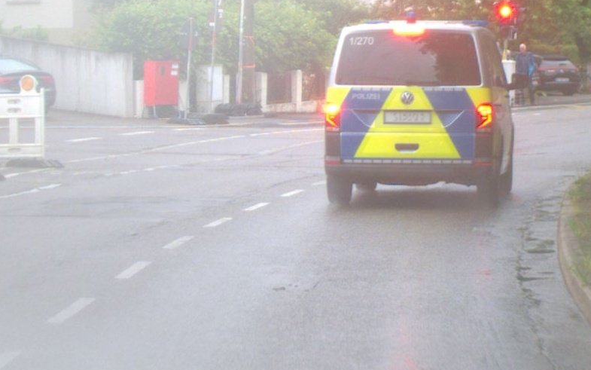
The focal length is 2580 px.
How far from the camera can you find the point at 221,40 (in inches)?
2302

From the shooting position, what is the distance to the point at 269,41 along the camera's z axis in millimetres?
60675

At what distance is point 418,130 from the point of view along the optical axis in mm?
26441

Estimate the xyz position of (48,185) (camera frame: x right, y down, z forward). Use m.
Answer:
(-2.95, 0.00, 30.75)

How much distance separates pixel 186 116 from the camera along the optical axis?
55274mm

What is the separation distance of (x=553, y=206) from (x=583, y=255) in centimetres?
678

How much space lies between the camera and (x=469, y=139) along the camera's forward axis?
26.4 m

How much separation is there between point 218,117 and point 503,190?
28.6m

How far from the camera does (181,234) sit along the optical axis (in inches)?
885

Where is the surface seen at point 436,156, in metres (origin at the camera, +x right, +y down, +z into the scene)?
(1.44, -0.29, 26.39)

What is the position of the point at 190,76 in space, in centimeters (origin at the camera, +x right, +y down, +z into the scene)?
(-232, -237, 5673)

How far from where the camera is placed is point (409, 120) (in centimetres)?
2644

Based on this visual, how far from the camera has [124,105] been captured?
57.7 m

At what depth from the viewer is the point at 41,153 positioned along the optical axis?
36689 mm
